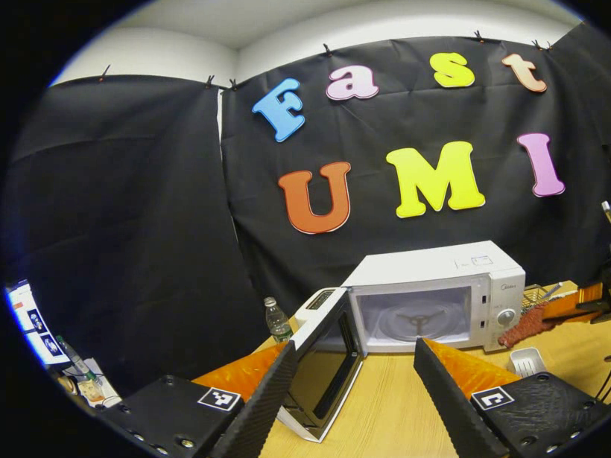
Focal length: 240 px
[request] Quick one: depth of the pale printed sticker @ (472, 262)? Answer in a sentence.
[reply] Seen from the camera, the pale printed sticker @ (472, 262) lies at a depth of 16.5 in.
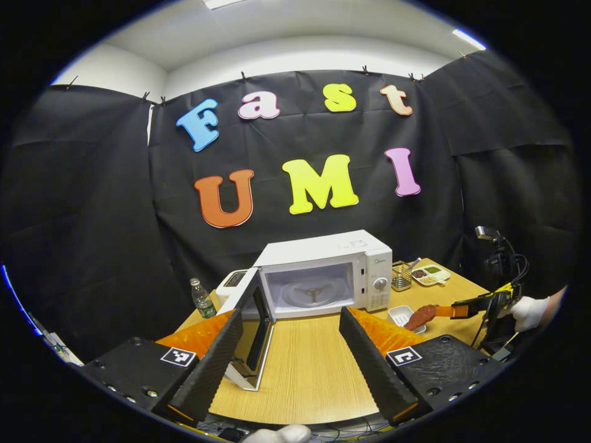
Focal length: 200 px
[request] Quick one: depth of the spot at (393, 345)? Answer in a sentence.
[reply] Seen from the camera, the spot at (393, 345) lies at a depth of 2.9 in.
